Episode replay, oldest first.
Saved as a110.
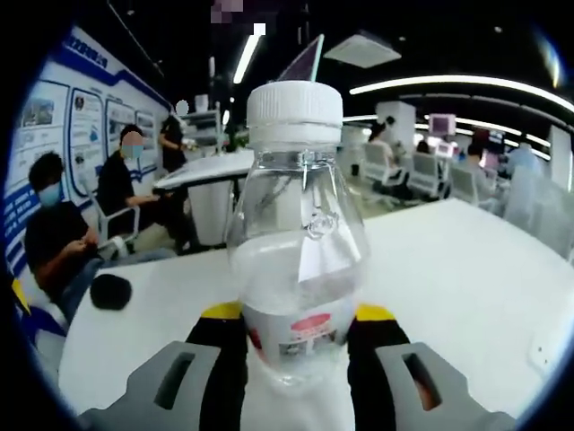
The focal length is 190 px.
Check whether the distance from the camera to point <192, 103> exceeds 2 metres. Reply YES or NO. YES
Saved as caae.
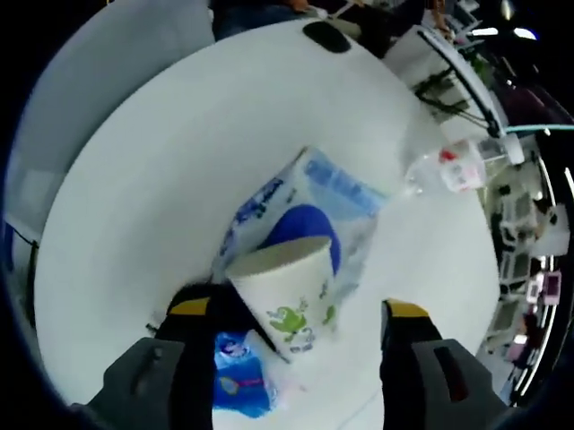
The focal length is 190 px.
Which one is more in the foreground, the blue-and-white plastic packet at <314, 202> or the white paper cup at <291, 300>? white paper cup
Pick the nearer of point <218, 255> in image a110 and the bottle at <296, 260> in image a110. bottle at <296, 260> in image a110
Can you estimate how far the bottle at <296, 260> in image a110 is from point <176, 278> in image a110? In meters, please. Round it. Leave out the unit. 0.3
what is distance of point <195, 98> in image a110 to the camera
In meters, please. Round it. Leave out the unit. 3.2
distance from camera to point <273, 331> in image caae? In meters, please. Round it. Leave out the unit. 0.1
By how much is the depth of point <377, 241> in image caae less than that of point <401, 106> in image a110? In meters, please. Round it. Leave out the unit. 3.4
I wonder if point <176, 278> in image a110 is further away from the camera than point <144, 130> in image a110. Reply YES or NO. NO
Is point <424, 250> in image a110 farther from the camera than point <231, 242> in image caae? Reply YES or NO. YES
